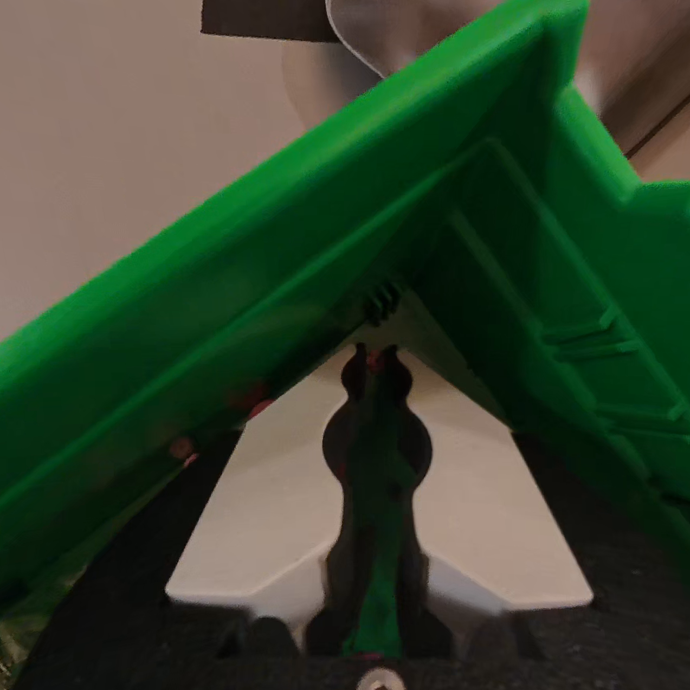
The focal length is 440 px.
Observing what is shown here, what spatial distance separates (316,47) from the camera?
17.0 cm

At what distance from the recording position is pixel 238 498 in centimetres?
7.8

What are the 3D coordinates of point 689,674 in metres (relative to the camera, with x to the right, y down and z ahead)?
(0.044, 0.042, 0.047)

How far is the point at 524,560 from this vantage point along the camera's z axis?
0.06 metres

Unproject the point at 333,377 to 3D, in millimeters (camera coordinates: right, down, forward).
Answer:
(-3, 10, 115)

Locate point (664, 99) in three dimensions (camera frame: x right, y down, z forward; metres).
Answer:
(0.114, -0.085, 0.158)

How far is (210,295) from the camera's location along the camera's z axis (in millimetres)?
67

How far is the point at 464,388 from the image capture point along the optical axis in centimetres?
15.5

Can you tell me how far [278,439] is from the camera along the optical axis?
0.09 meters

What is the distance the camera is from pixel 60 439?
0.07 meters

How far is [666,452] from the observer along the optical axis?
9.1cm

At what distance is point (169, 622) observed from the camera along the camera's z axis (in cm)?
5.8
